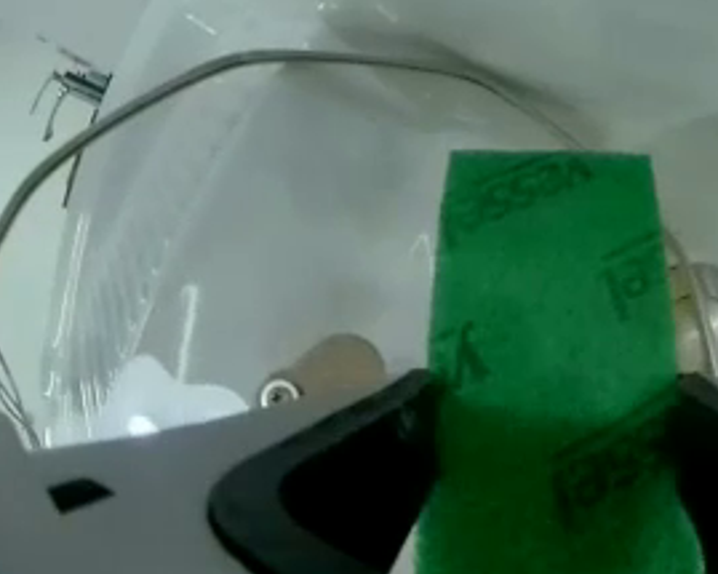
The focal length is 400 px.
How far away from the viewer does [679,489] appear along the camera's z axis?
73mm

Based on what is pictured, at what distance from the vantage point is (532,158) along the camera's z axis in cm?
8.9

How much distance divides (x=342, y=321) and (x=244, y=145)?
0.11 metres

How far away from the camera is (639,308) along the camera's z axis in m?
0.08

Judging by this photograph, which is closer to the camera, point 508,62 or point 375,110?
point 508,62

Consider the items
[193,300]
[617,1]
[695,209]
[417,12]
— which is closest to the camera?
[617,1]

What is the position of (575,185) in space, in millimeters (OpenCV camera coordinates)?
(50, -23, 84)

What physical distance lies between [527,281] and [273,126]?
0.598ft

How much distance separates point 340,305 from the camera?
0.744ft

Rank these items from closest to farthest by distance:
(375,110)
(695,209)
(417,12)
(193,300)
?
(695,209) < (417,12) < (375,110) < (193,300)

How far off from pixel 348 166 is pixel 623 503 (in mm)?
191

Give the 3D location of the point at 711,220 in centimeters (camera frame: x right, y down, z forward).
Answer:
(12.7, -1.9, 10.8)

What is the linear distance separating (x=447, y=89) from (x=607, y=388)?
15.6 centimetres

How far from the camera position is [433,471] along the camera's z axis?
0.10m

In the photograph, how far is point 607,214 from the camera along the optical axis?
0.08 m

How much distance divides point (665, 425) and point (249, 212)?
220mm

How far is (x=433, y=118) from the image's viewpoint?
19.1 cm

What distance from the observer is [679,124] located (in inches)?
3.84

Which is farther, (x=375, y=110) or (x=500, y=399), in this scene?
(x=375, y=110)

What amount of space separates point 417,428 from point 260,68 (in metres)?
0.22

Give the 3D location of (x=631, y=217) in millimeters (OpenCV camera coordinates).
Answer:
(62, -14, 78)

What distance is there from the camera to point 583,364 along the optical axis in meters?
0.08
